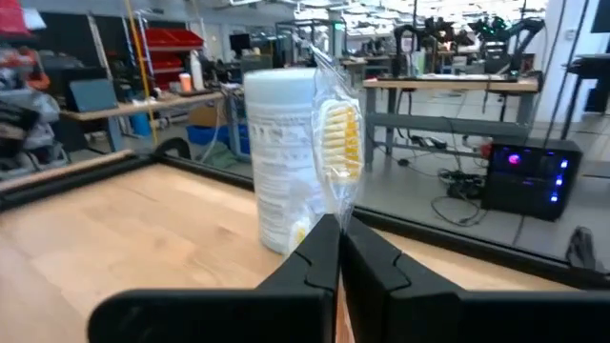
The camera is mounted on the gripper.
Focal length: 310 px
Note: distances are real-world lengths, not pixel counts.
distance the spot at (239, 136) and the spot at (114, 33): 8.5ft
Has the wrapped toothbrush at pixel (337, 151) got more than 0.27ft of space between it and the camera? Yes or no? Yes
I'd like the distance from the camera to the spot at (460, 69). 9.0ft
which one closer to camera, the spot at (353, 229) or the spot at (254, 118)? The spot at (353, 229)
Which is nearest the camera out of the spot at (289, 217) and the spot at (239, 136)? The spot at (289, 217)
